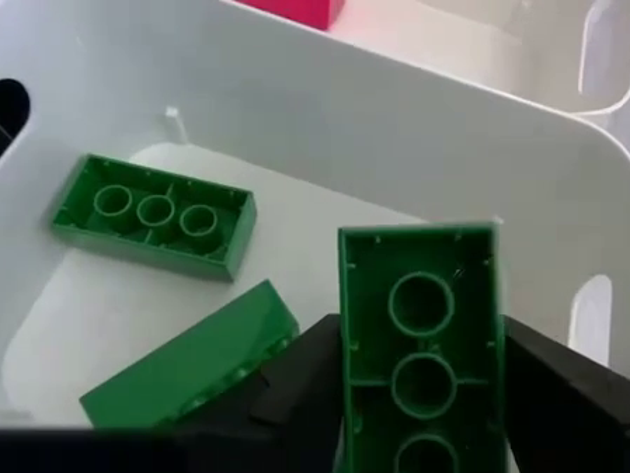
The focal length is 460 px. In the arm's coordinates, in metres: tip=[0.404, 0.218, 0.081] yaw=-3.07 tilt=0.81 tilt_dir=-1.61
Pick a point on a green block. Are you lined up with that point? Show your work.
Green block: at (421, 317)
Spot straight below the gripper: (419, 331)
Gap right in the image ~ -0.003 m
Gap up in the image ~ -0.003 m
Image right, in the arm's axes = (cos(yaw), sin(yaw)) = (cos(-3.07), sin(-3.07)) = (-0.997, -0.072)
Image up, in the arm's axes = (-sin(yaw), cos(yaw)) = (0.072, -0.997)
Move = gap right * image right + gap up * image up = -0.003 * (-0.997, -0.072) + (-0.003) * (0.072, -0.997) = (0.003, 0.003) m
Goal = tip + move = (0.404, 0.218) + (0.003, 0.003) = (0.407, 0.221) m
Distance to move = sqrt(0.003**2 + 0.003**2) = 0.004 m
Lined up (within 0.02 m)? 0.004 < 0.02, so yes
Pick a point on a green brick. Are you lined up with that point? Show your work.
Green brick: at (166, 219)
Spot straight below the gripper: (419, 331)
Gap right in the image ~ -0.082 m
Gap up in the image ~ 0.053 m
Image right, in the arm's axes = (cos(yaw), sin(yaw)) = (cos(-3.07), sin(-3.07)) = (-0.997, -0.072)
Image up, in the arm's axes = (-sin(yaw), cos(yaw)) = (0.072, -0.997)
Move = gap right * image right + gap up * image up = -0.082 * (-0.997, -0.072) + 0.053 * (0.072, -0.997) = (0.086, -0.047) m
Goal = tip + move = (0.404, 0.218) + (0.086, -0.047) = (0.490, 0.171) m
Distance to move = sqrt(0.086**2 + (-0.047)**2) = 0.098 m
Lined up (within 0.02 m)? 0.098 >= 0.02, so no
